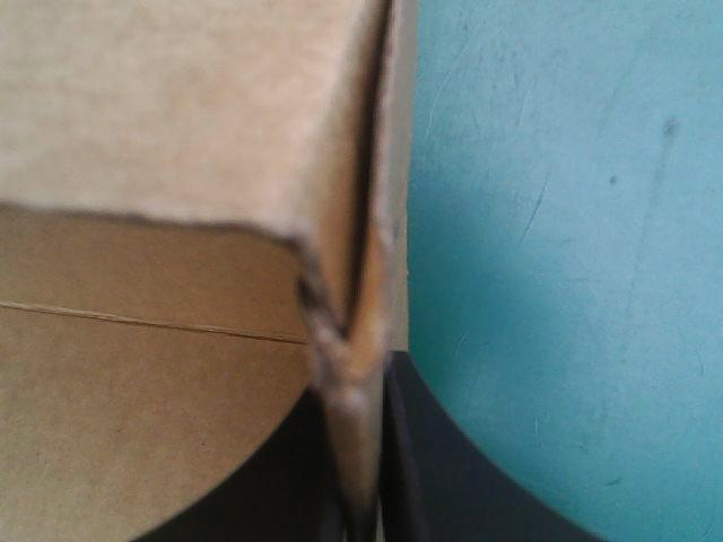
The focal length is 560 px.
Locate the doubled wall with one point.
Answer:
(362, 283)

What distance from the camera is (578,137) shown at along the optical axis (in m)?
0.292

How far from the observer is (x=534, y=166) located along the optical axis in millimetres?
297

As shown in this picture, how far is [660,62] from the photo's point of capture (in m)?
0.283

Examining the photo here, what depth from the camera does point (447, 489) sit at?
0.071m

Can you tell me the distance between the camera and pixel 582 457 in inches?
11.31

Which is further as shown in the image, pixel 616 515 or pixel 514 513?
pixel 616 515

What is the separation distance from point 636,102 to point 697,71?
3.1 centimetres

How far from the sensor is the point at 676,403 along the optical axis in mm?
277

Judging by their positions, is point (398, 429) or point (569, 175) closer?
point (398, 429)

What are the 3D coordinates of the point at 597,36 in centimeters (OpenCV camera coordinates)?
(12.3, -10.8, 29.1)

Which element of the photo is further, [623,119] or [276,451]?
[623,119]

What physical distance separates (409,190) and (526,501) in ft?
0.828

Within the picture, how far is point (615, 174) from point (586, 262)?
4.7 cm

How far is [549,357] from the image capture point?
0.959 ft

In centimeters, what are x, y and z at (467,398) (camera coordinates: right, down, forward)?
(5.8, 8.3, 30.3)

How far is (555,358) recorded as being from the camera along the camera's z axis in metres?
0.292

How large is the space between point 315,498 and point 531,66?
0.919ft
